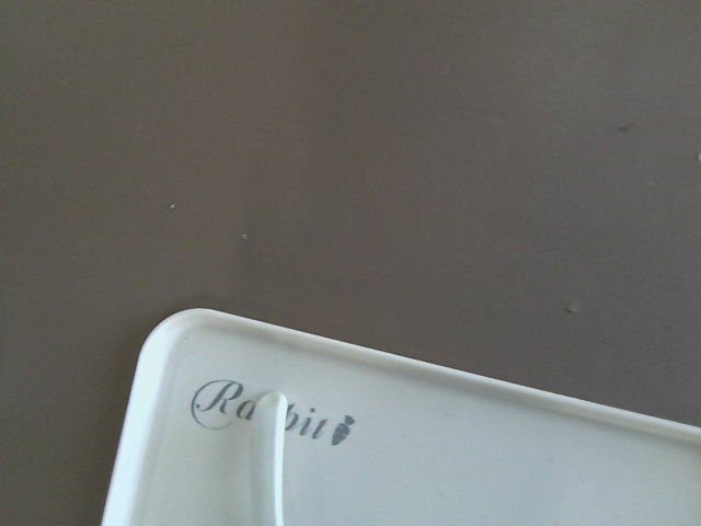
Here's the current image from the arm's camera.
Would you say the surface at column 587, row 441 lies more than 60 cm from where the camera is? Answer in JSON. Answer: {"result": false}
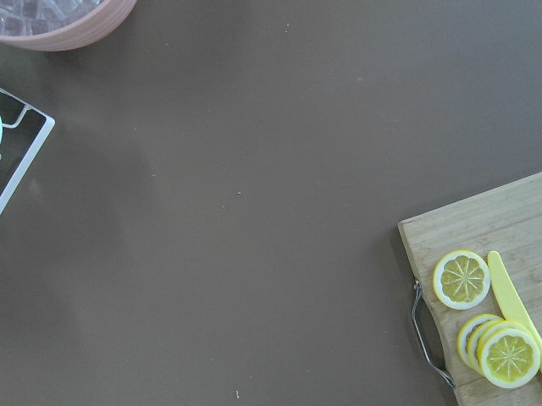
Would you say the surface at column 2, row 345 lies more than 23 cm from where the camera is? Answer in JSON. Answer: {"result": true}
